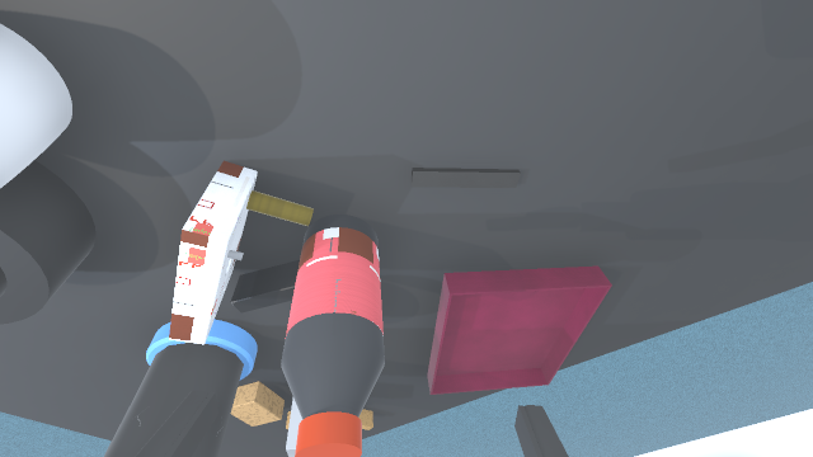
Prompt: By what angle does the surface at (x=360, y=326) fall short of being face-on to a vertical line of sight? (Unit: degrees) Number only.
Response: 90

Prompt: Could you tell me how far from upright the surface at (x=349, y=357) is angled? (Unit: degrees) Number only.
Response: 28

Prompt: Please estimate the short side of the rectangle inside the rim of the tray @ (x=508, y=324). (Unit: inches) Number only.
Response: 5.5

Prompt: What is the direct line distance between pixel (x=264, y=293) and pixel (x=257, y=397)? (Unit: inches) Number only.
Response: 7.4

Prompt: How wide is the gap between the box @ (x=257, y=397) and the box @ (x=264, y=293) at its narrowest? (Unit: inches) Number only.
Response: 6.3

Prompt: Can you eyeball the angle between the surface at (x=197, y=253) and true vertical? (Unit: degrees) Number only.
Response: 90

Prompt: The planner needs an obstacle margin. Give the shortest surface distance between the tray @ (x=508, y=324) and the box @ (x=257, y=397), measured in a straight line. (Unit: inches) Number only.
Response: 6.9

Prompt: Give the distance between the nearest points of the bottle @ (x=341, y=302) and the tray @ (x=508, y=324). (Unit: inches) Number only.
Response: 2.6

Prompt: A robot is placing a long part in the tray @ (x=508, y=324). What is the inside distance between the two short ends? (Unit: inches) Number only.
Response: 6.9

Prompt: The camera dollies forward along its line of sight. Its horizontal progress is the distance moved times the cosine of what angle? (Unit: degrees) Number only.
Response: 50

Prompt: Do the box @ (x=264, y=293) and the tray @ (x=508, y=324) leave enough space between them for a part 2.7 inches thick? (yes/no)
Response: Yes

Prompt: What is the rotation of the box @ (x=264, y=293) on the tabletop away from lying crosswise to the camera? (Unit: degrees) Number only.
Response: 14

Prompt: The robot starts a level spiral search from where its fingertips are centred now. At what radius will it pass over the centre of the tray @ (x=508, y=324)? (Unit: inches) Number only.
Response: 9.3

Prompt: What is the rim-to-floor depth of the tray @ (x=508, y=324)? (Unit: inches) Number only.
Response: 0.8

